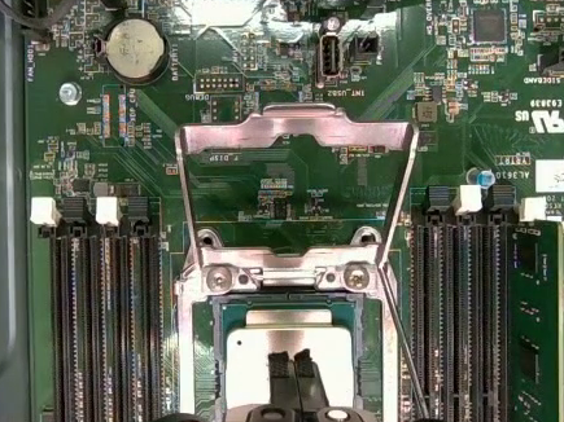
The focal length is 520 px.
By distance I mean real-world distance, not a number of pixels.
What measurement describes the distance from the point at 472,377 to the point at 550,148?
0.085m

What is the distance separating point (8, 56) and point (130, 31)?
42mm

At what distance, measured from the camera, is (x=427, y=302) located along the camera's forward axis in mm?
180

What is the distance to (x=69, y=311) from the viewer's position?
0.572 ft

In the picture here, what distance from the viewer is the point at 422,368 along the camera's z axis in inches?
7.15

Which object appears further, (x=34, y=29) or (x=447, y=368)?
(x=447, y=368)

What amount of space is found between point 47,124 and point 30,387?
93 mm

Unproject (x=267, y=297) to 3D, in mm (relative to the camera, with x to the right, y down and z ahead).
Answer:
(-5, 28, 170)

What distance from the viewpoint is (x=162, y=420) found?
10.7 cm

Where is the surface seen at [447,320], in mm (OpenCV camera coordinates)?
(57, 38, 180)

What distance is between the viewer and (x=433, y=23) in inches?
7.05

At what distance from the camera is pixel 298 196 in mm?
179

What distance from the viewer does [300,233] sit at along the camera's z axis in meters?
0.179

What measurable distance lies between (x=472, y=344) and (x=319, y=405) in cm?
7.9

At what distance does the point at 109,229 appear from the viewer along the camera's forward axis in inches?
6.70

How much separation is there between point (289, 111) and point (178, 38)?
0.243ft

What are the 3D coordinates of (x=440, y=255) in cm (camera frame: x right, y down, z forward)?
(5.4, 1.5, 17.9)

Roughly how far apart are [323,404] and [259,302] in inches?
2.01

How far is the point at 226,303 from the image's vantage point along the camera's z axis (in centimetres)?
17.0
